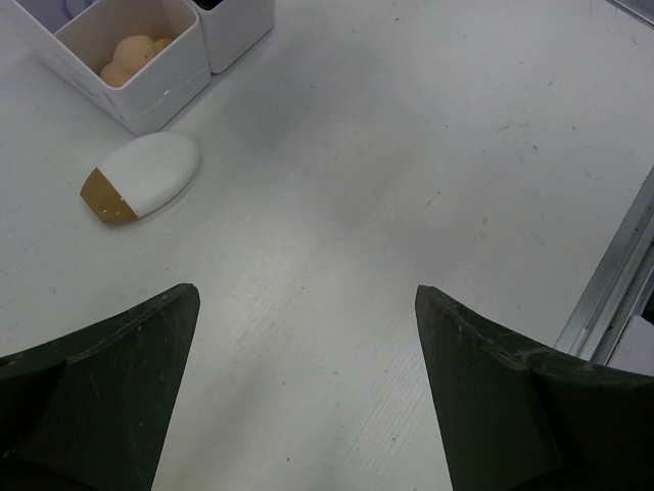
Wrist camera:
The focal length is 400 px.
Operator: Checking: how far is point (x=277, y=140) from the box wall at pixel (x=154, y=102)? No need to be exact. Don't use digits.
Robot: One hundred seven millimetres.
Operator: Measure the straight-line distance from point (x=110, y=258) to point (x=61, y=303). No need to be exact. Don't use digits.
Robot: Forty-nine millimetres.
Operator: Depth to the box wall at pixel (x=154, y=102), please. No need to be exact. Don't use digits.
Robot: Three hundred twenty-eight millimetres.
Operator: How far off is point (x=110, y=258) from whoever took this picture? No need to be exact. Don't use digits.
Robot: Three hundred twenty-five millimetres.
